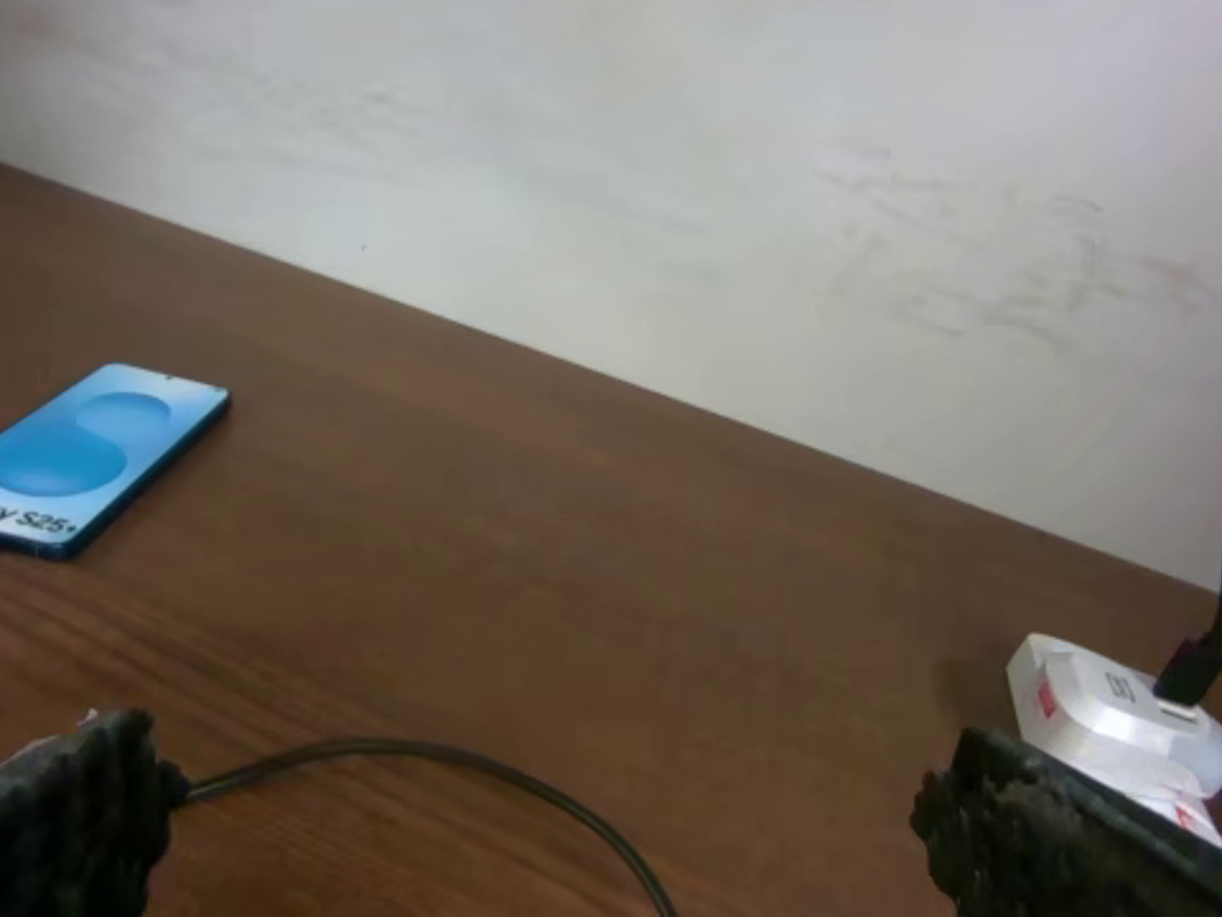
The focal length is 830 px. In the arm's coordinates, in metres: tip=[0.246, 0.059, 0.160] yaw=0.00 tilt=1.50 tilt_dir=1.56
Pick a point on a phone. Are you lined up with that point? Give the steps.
Phone: at (36, 492)
Spot straight below the gripper: below the image
Error right in the image ≈ -0.200 m
Error up in the image ≈ 0.239 m
Image right, in the arm's axes = (cos(yaw), sin(yaw)) = (cos(0.00), sin(0.00)) = (1.000, 0.000)
Image up, in the arm's axes = (-sin(yaw), cos(yaw)) = (0.000, 1.000)
Move = error right * image right + error up * image up = -0.200 * (1.000, 0.000) + 0.239 * (0.000, 1.000) = (-0.200, 0.239) m
New position = tip + move = (0.246, 0.059) + (-0.200, 0.239) = (0.046, 0.298) m
Length of the move = sqrt((-0.200)^2 + 0.239^2) = 0.312 m
Lined up (within 0.02 m)? 0.312 >= 0.02, so no
